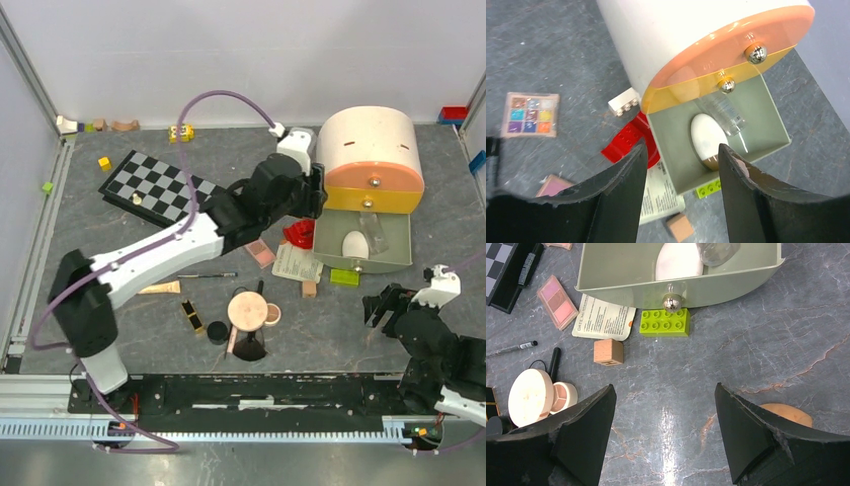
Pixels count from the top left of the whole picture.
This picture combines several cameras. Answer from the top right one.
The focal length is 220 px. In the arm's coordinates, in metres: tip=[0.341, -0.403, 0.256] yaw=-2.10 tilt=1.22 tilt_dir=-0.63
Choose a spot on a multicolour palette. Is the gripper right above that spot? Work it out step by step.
Multicolour palette: pixel (530, 114)
Going straight down, the gripper lands at: (646, 176)
Gap right in the image: about -0.184 m
Gap up in the image: about 0.089 m
Image right, in the arm's axes = (cos(yaw), sin(yaw)) = (cos(-2.10), sin(-2.10)) = (-0.505, -0.863)
Image up, in the arm's axes = (-sin(yaw), cos(yaw)) = (0.863, -0.505)
Move = gap right * image right + gap up * image up = -0.184 * (-0.505, -0.863) + 0.089 * (0.863, -0.505) = (0.170, 0.114) m
Goal = tip + move = (0.341, -0.403) + (0.170, 0.114) = (0.511, -0.289) m
Length of the move = sqrt(0.170^2 + 0.114^2) = 0.205 m
Lined up (within 0.02 m)? 0.205 >= 0.02, so no
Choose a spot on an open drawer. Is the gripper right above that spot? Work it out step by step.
Open drawer: pixel (771, 126)
Going straight down, the gripper lands at: (646, 176)
Gap right in the image: about 0.202 m
Gap up in the image: about 0.080 m
Image right, in the arm's axes = (cos(yaw), sin(yaw)) = (cos(-2.10), sin(-2.10)) = (-0.505, -0.863)
Image up, in the arm's axes = (-sin(yaw), cos(yaw)) = (0.863, -0.505)
Move = gap right * image right + gap up * image up = 0.202 * (-0.505, -0.863) + 0.080 * (0.863, -0.505) = (-0.033, -0.215) m
Goal = tip + move = (0.341, -0.403) + (-0.033, -0.215) = (0.308, -0.618) m
Length of the move = sqrt((-0.033)^2 + (-0.215)^2) = 0.218 m
Lined up (within 0.02 m)? 0.218 >= 0.02, so no
